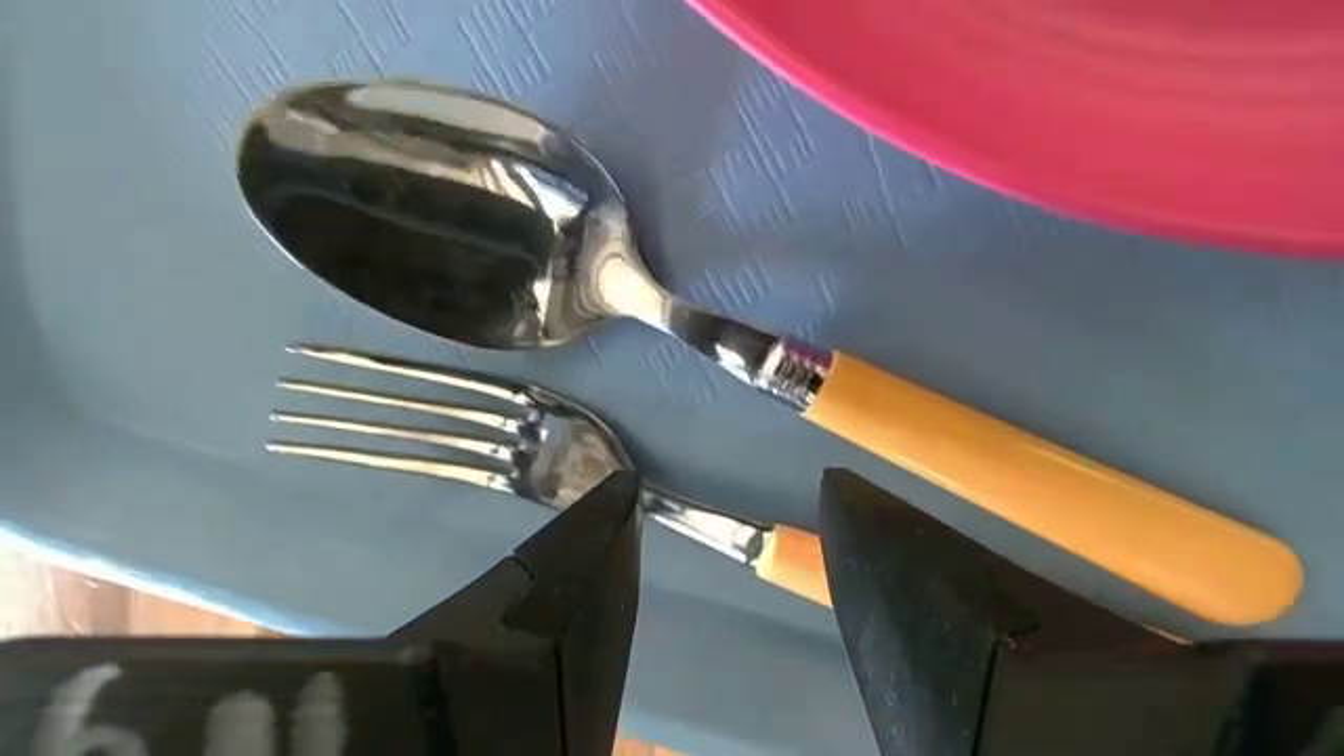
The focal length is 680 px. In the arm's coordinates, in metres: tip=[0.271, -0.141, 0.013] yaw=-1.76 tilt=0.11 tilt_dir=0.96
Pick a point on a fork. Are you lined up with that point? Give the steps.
Fork: at (563, 452)
Going straight down, the gripper lands at: (742, 447)
Gap right in the picture: about -0.035 m
Gap up in the picture: about -0.002 m
Picture right, in the arm's axes = (cos(yaw), sin(yaw)) = (cos(-1.76), sin(-1.76)) = (-0.188, -0.982)
Picture up, in the arm's axes = (-sin(yaw), cos(yaw)) = (0.982, -0.188)
Move = gap right * picture right + gap up * picture up = -0.035 * (-0.188, -0.982) + (-0.002) * (0.982, -0.188) = (0.005, 0.035) m
New position = tip + move = (0.271, -0.141) + (0.005, 0.035) = (0.276, -0.106) m
Distance to move = sqrt(0.005^2 + 0.035^2) = 0.035 m
Lined up (within 0.02 m)? 0.035 >= 0.02, so no
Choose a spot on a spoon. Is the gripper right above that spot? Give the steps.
Spoon: at (631, 295)
Going straight down, the gripper lands at: (742, 447)
Gap right in the picture: about -0.020 m
Gap up in the picture: about 0.031 m
Picture right, in the arm's axes = (cos(yaw), sin(yaw)) = (cos(-1.76), sin(-1.76)) = (-0.188, -0.982)
Picture up, in the arm's axes = (-sin(yaw), cos(yaw)) = (0.982, -0.188)
Move = gap right * picture right + gap up * picture up = -0.020 * (-0.188, -0.982) + 0.031 * (0.982, -0.188) = (0.034, 0.014) m
New position = tip + move = (0.271, -0.141) + (0.034, 0.014) = (0.305, -0.127) m
Distance to move = sqrt(0.034^2 + 0.014^2) = 0.037 m
Lined up (within 0.02 m)? 0.037 >= 0.02, so no
